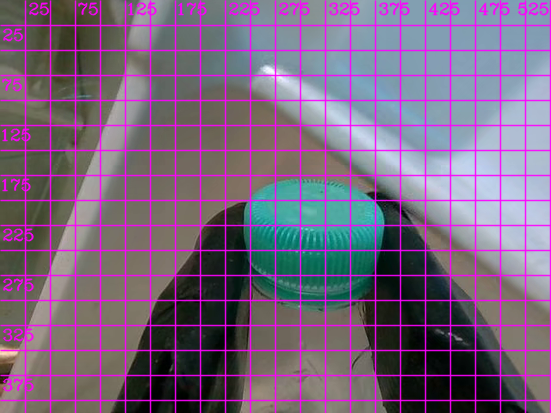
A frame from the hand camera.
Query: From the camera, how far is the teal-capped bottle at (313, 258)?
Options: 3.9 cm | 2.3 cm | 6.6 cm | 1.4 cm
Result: 6.6 cm
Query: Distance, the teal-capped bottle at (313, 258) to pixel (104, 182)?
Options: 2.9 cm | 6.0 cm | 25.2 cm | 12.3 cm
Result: 6.0 cm
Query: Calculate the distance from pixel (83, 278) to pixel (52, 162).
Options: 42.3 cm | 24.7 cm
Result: 24.7 cm
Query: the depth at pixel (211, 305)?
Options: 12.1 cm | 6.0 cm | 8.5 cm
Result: 6.0 cm
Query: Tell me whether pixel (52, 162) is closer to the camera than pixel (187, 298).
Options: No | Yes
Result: No
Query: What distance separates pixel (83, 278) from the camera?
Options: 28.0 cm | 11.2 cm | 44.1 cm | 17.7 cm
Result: 11.2 cm
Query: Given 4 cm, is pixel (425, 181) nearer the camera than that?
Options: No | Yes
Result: No
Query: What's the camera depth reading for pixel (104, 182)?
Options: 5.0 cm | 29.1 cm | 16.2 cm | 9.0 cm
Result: 9.0 cm
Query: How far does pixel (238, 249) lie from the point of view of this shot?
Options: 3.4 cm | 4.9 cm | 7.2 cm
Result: 7.2 cm
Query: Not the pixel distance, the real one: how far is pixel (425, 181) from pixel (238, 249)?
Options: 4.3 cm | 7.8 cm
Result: 4.3 cm
